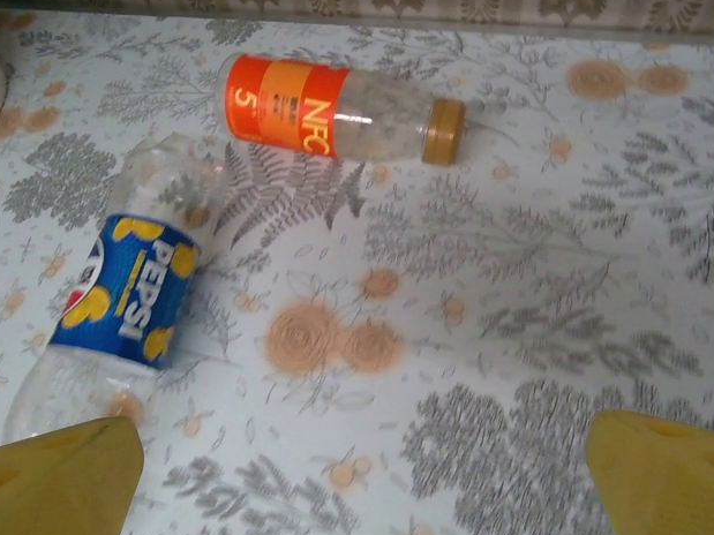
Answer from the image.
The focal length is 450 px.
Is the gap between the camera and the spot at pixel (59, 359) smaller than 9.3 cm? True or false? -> False.
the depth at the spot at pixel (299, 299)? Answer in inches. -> 11 in.
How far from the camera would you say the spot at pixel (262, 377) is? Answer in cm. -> 26 cm.
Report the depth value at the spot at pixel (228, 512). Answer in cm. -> 23 cm.
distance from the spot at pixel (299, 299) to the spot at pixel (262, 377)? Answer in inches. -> 2 in.
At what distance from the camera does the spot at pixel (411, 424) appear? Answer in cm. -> 23 cm.
